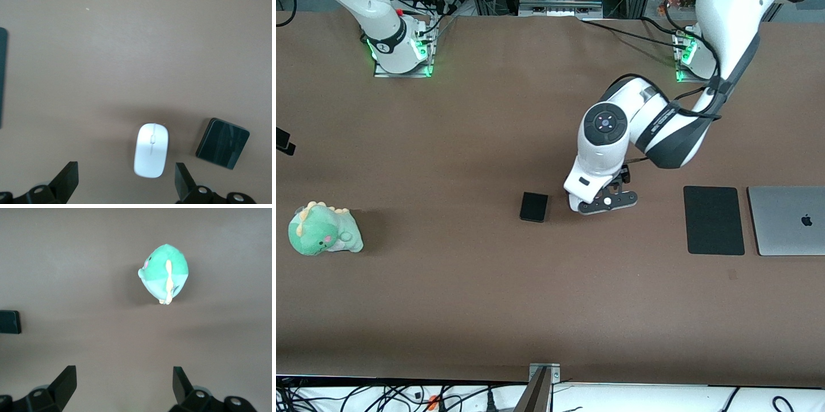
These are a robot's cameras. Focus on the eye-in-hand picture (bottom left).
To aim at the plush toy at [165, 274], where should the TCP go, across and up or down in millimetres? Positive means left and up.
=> -73, 116
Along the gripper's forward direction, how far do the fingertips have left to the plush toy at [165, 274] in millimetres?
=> 205
